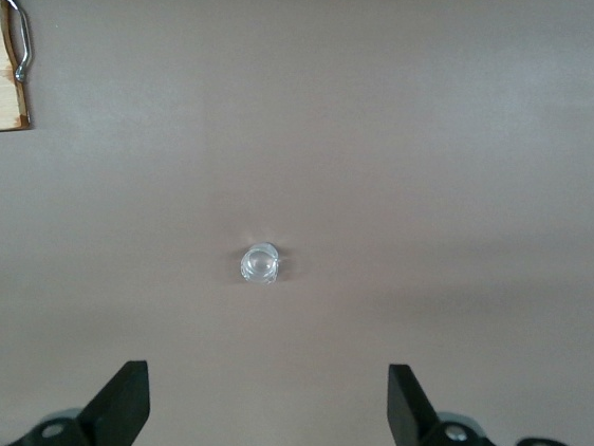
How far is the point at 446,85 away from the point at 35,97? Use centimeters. 55.8 centimetres
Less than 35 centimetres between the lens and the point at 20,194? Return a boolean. false
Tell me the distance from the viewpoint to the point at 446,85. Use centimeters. 55.1 centimetres
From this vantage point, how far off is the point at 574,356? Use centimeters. 61.2 centimetres
